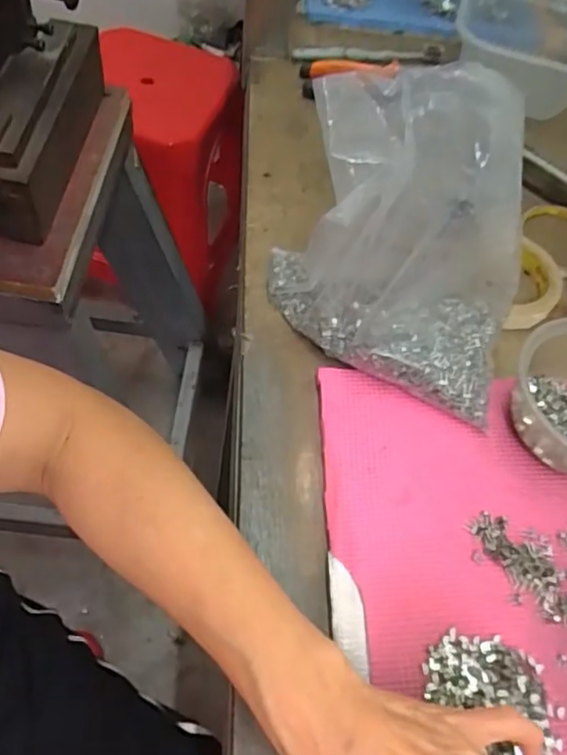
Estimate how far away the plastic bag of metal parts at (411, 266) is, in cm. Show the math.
Opposite edges: (476, 62), (476, 427)
Actual size ≈ 25.6 cm
Size in the image = 427 − 62 = 365 px
Focal length ≈ 620 px
Depth = focal length × actual size / size in the image = 620 × 25.6 / 365 = 43.5 cm
